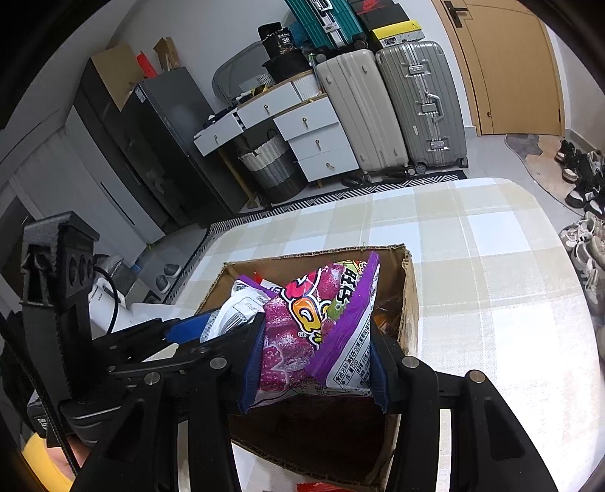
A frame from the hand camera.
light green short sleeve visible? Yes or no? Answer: No
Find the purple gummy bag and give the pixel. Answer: column 303, row 326
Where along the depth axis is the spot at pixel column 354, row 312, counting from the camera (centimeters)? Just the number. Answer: 10.4
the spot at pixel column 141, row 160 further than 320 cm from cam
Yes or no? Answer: No
